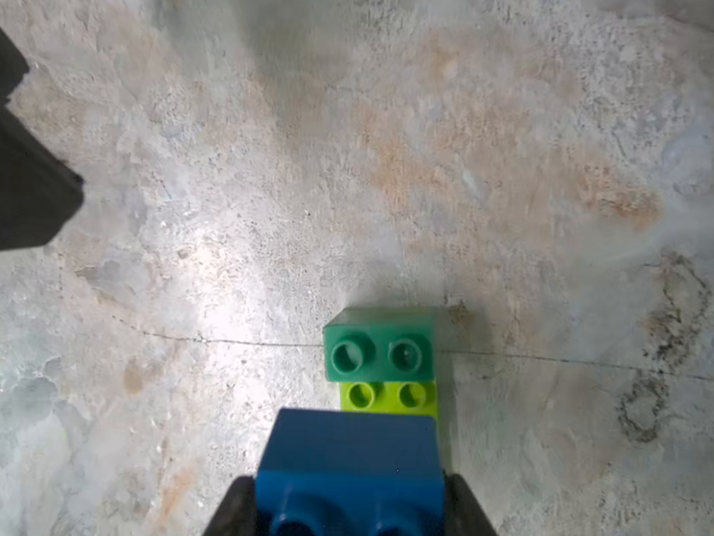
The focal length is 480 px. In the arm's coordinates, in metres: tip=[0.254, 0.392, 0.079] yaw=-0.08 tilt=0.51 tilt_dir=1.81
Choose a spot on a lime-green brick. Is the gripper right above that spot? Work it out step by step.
Lime-green brick: pixel (390, 397)
Spot straight below the gripper: (340, 502)
Error right in the image: about 0.006 m
Error up in the image: about 0.003 m
Image right, in the arm's axes = (cos(yaw), sin(yaw)) = (cos(-0.08), sin(-0.08)) = (0.997, -0.080)
Image up, in the arm's axes = (-sin(yaw), cos(yaw)) = (0.080, 0.997)
Move = error right * image right + error up * image up = 0.006 * (0.997, -0.080) + 0.003 * (0.080, 0.997) = (0.006, 0.003) m
New position = tip + move = (0.254, 0.392) + (0.006, 0.003) = (0.260, 0.395) m
Distance to move = sqrt(0.006^2 + 0.003^2) = 0.007 m
Lined up (within 0.02 m)? 0.007 < 0.02, so yes
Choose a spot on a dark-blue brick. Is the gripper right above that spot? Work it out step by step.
Dark-blue brick: pixel (347, 515)
Spot straight below the gripper: (340, 502)
Error right in the image: about 0.003 m
Error up in the image: about 0.004 m
Image right, in the arm's axes = (cos(yaw), sin(yaw)) = (cos(-0.08), sin(-0.08)) = (0.997, -0.080)
Image up, in the arm's axes = (-sin(yaw), cos(yaw)) = (0.080, 0.997)
Move = error right * image right + error up * image up = 0.003 * (0.997, -0.080) + 0.004 * (0.080, 0.997) = (0.003, 0.004) m
New position = tip + move = (0.254, 0.392) + (0.003, 0.004) = (0.257, 0.396) m
Distance to move = sqrt(0.003^2 + 0.004^2) = 0.005 m
Lined up (within 0.02 m)? 0.005 < 0.02, so yes
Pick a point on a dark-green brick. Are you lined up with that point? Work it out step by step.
Dark-green brick: pixel (378, 350)
Spot straight below the gripper: (340, 502)
Error right in the image: about 0.003 m
Error up in the image: about 0.018 m
Image right, in the arm's axes = (cos(yaw), sin(yaw)) = (cos(-0.08), sin(-0.08)) = (0.997, -0.080)
Image up, in the arm's axes = (-sin(yaw), cos(yaw)) = (0.080, 0.997)
Move = error right * image right + error up * image up = 0.003 * (0.997, -0.080) + 0.018 * (0.080, 0.997) = (0.004, 0.018) m
New position = tip + move = (0.254, 0.392) + (0.004, 0.018) = (0.258, 0.410) m
Distance to move = sqrt(0.004^2 + 0.018^2) = 0.018 m
Lined up (within 0.02 m)? 0.018 < 0.02, so yes
